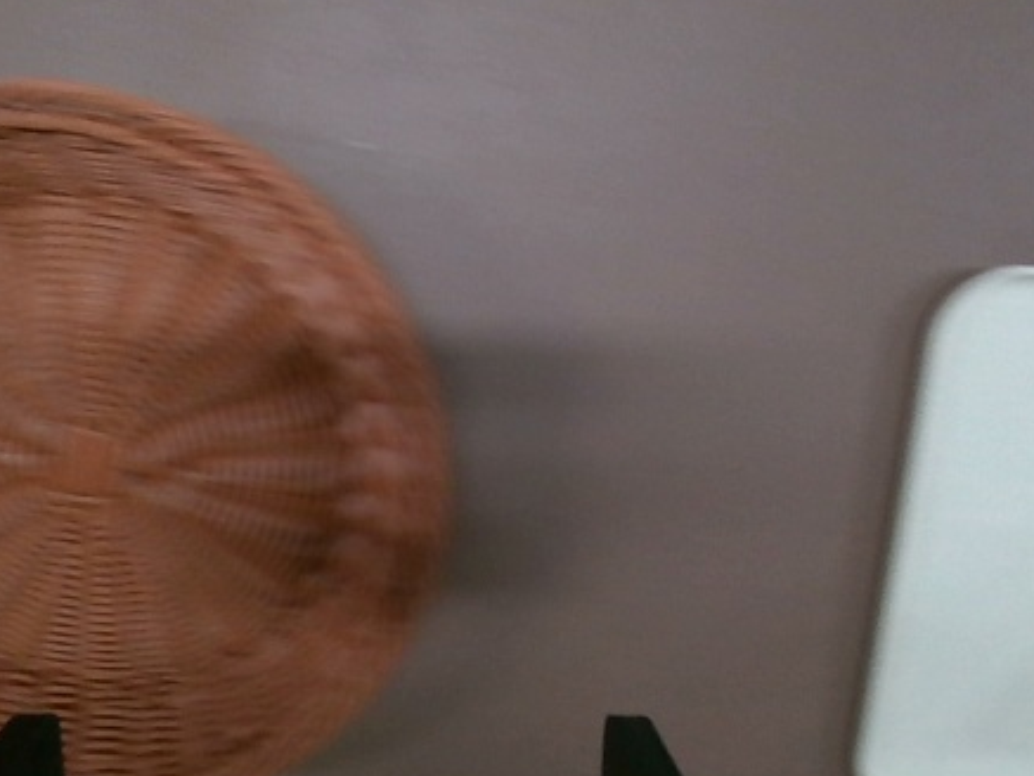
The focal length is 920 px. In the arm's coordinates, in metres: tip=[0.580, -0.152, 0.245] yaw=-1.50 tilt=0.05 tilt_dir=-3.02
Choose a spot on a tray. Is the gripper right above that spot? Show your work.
Tray: pixel (1028, 542)
Spot straight below the gripper: (373, 454)
Offset right in the picture: about 0.297 m
Offset up in the picture: about -0.053 m
Picture right, in the arm's axes = (cos(yaw), sin(yaw)) = (cos(-1.50), sin(-1.50)) = (0.071, -0.997)
Picture up, in the arm's axes = (-sin(yaw), cos(yaw)) = (0.997, 0.071)
Move = offset right * picture right + offset up * picture up = 0.297 * (0.071, -0.997) + (-0.053) * (0.997, 0.071) = (-0.032, -0.300) m
New position = tip + move = (0.580, -0.152) + (-0.032, -0.300) = (0.548, -0.452) m
Distance to move = sqrt((-0.032)^2 + (-0.300)^2) = 0.302 m
Lined up (within 0.02 m)? 0.302 >= 0.02, so no
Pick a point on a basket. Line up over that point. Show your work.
Basket: pixel (60, 438)
Spot straight below the gripper: (373, 454)
Offset right in the picture: about -0.134 m
Offset up in the picture: about 0.002 m
Picture right, in the arm's axes = (cos(yaw), sin(yaw)) = (cos(-1.50), sin(-1.50)) = (0.071, -0.997)
Picture up, in the arm's axes = (-sin(yaw), cos(yaw)) = (0.997, 0.071)
Move = offset right * picture right + offset up * picture up = -0.134 * (0.071, -0.997) + 0.002 * (0.997, 0.071) = (-0.008, 0.134) m
New position = tip + move = (0.580, -0.152) + (-0.008, 0.134) = (0.572, -0.018) m
Distance to move = sqrt((-0.008)^2 + 0.134^2) = 0.134 m
Lined up to begin with (within 0.02 m)? 0.134 >= 0.02, so no
